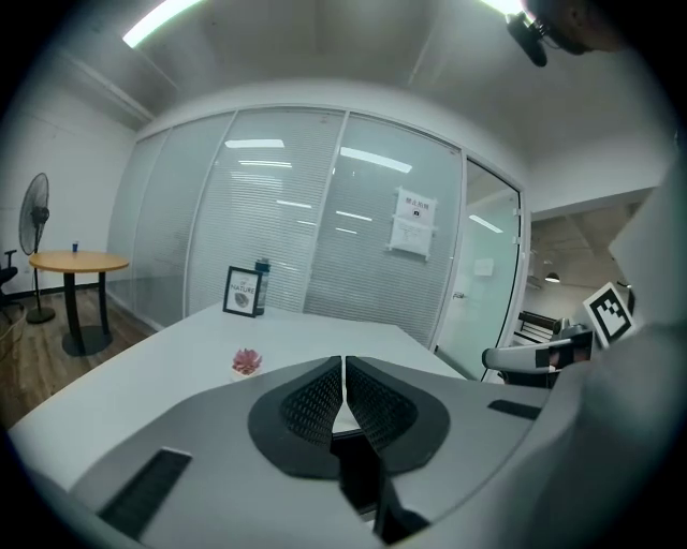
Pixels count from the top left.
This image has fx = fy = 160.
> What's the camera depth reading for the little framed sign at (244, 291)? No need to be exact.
25 in
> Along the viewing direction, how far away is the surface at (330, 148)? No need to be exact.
42 in
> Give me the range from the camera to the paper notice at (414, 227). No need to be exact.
44 in
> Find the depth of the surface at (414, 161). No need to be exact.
43 in
